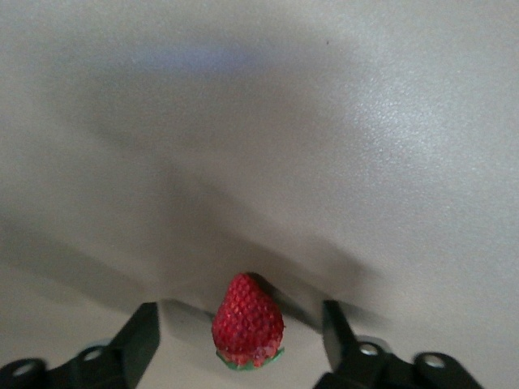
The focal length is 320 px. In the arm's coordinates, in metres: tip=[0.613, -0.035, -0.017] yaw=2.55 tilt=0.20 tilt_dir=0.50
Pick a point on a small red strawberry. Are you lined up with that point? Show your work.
Small red strawberry: pixel (247, 323)
Spot straight below the gripper: (240, 309)
Error right in the picture ≈ 0.008 m
Error up in the picture ≈ 0.019 m, after correcting for the viewing angle (in raw pixels, the point is below the landing spot)
Picture right, in the arm's axes = (cos(yaw), sin(yaw)) = (cos(2.55), sin(2.55)) = (-0.830, 0.558)
Picture up, in the arm's axes = (-sin(yaw), cos(yaw)) = (-0.558, -0.830)
Move = error right × picture right + error up × picture up = 0.008 × (-0.830, 0.558) + 0.019 × (-0.558, -0.830) = (-0.017, -0.011) m
Target = tip + move = (0.613, -0.035) + (-0.017, -0.011) = (0.596, -0.046) m
Length of the move = √((-0.017)² + (-0.011)²) = 0.02025 m
Lined up (within 0.02 m)? 0.02025 ≥ 0.02, so no
